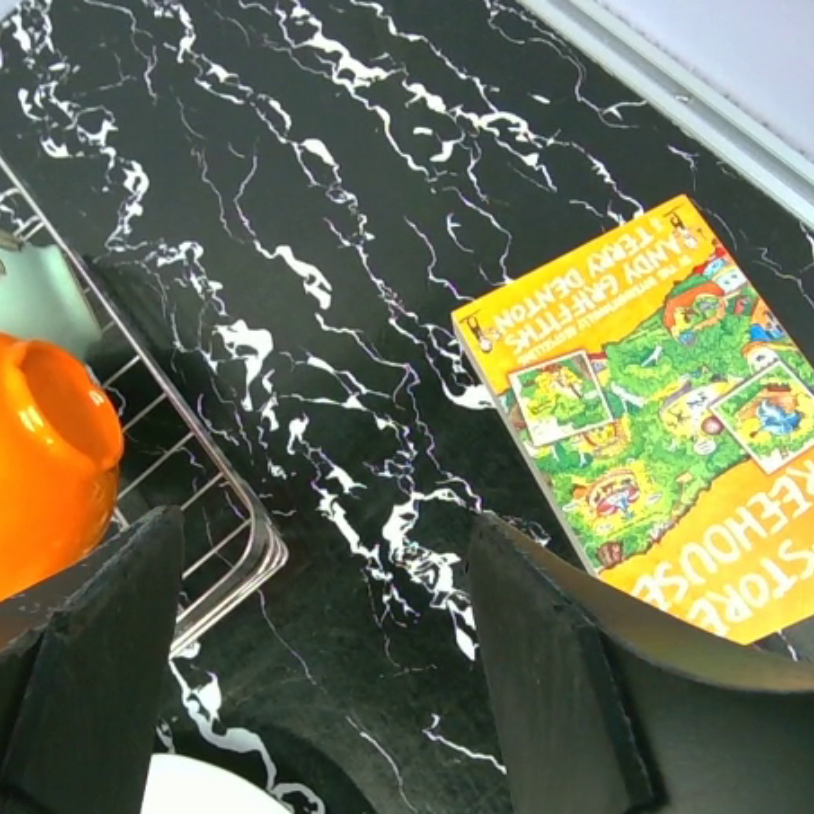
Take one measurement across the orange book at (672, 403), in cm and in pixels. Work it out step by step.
Real size ≈ 19.7 cm
Edges: (583, 244), (795, 622)
Size in the image = √((795 − 583)² + (622 − 244)²) = 433 px
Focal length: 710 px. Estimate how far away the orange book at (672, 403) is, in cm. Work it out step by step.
Distance = focal length × real size ÷ size in the image = 710 × 19.7 ÷ 433 = 32.3 cm
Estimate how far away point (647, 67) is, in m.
0.399
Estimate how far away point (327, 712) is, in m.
0.357
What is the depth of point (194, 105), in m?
0.468
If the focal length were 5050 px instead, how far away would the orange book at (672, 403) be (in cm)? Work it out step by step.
Distance = focal length × real size ÷ size in the image = 5050 × 19.7 ÷ 433 = 229.8 cm
